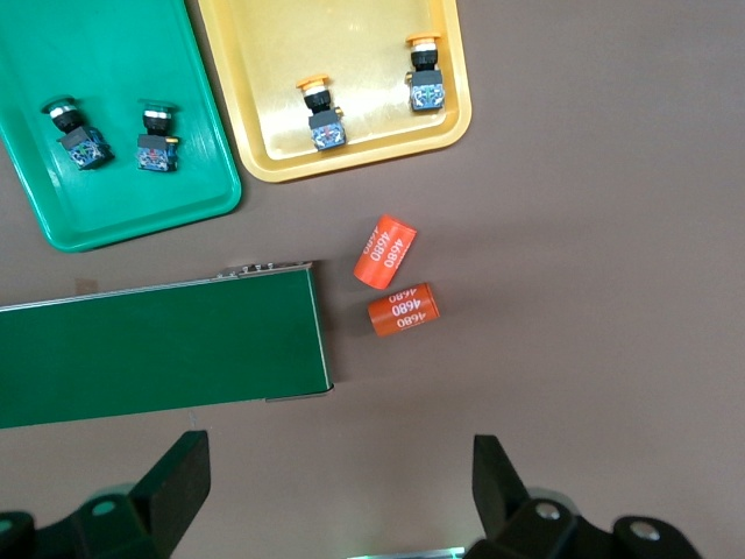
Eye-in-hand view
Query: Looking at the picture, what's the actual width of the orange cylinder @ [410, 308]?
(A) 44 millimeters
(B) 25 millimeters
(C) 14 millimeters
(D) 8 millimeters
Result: (A)
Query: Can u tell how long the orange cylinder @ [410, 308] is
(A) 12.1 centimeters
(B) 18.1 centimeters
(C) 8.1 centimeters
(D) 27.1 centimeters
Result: (C)
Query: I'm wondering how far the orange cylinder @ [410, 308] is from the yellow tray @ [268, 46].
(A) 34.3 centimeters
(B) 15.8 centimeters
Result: (A)
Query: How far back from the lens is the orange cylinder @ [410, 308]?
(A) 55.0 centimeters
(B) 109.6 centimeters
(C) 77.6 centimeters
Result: (A)
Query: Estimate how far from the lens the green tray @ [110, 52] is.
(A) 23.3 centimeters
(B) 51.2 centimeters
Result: (B)
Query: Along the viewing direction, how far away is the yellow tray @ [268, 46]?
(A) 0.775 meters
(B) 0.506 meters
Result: (B)
